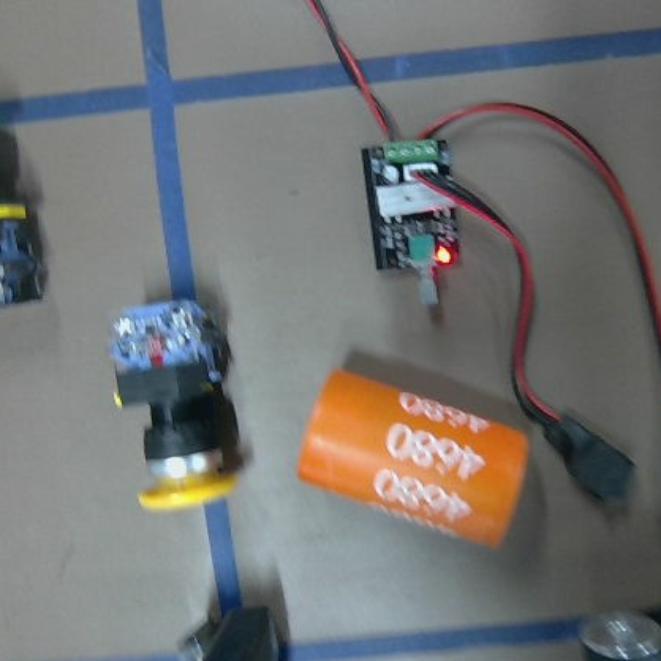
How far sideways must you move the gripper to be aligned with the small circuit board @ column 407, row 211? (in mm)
left by 23 millimetres

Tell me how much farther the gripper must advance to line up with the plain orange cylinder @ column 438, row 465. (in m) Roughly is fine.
0.11 metres

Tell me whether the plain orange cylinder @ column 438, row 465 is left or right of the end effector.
left

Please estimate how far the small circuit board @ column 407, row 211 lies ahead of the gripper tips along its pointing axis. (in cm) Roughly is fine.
15 centimetres

